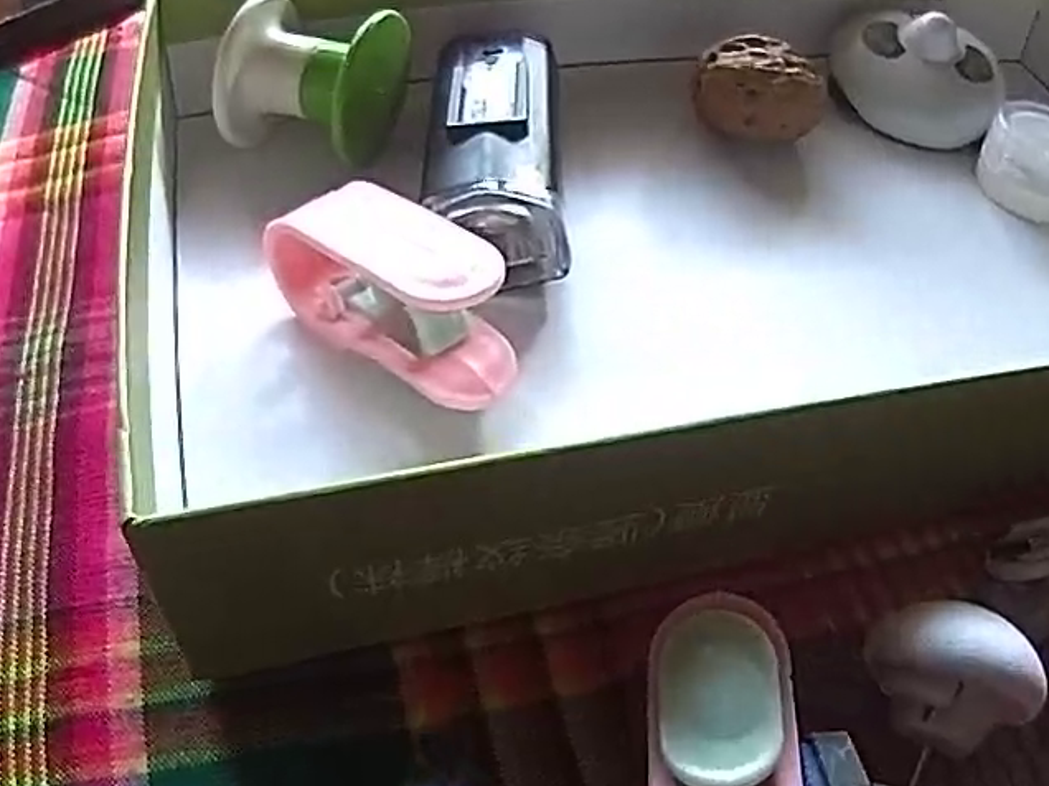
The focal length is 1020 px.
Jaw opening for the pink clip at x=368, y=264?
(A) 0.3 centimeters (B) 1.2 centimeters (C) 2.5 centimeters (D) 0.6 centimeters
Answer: C
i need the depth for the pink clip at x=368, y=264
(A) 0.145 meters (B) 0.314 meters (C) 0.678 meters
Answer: A
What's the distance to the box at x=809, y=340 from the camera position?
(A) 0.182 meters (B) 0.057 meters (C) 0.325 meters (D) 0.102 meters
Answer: A
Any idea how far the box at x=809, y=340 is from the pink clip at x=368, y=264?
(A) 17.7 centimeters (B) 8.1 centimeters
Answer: B
